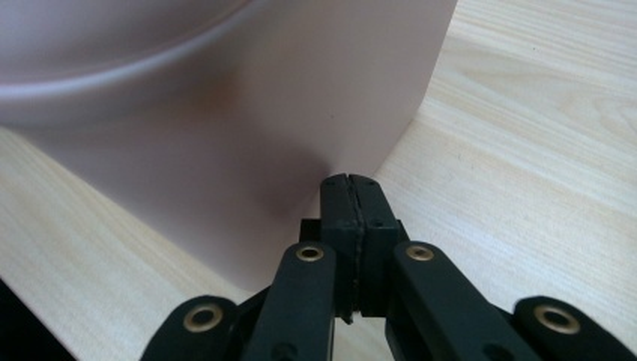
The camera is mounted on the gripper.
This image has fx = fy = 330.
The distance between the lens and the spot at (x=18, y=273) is 15.6 centimetres.
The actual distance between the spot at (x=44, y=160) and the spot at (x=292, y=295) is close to 20.2 centimetres.
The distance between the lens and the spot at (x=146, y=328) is 14.2 centimetres.
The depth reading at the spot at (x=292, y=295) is 6.0 centimetres.
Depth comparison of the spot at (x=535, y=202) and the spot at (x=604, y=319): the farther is the spot at (x=535, y=202).
